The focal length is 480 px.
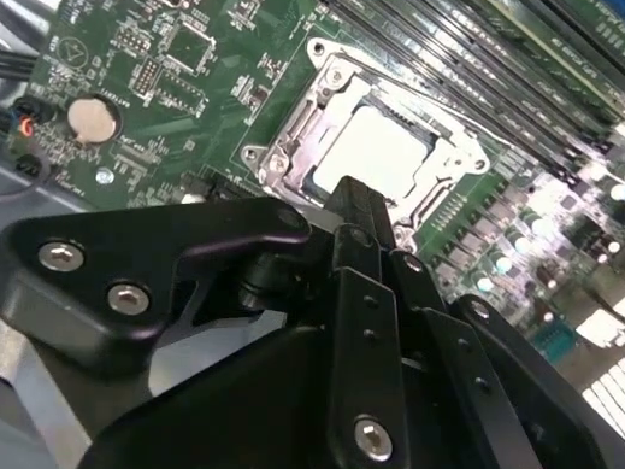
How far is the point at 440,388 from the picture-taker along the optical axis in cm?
8.5

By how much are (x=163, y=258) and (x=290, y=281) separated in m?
0.037

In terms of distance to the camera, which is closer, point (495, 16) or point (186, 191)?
point (495, 16)

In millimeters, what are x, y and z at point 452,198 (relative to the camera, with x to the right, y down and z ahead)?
(71, -18, 239)

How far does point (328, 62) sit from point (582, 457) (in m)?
0.170

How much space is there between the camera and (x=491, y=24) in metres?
0.200

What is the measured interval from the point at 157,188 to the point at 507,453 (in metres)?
0.201

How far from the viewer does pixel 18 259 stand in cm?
6.8

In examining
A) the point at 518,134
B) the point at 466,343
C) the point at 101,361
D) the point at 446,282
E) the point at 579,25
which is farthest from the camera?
the point at 446,282

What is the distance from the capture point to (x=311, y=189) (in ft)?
0.750

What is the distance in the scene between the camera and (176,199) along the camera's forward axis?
23.5cm

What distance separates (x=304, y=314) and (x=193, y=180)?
0.125m

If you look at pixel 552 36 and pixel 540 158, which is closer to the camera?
pixel 552 36

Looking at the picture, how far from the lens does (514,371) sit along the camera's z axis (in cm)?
10.1

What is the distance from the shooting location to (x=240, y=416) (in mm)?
66

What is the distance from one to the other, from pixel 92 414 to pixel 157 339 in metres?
0.013

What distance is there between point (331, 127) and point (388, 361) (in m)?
0.152

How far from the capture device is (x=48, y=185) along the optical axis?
0.227 meters

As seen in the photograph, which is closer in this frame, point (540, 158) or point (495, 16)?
point (495, 16)

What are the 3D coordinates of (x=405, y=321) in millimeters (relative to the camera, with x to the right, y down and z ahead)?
(21, 19, 105)

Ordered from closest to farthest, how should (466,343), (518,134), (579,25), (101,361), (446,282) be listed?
(101,361) → (466,343) → (579,25) → (518,134) → (446,282)

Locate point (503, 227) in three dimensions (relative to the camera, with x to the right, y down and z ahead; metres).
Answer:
(0.101, -0.004, 0.247)

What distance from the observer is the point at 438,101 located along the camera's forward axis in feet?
0.704
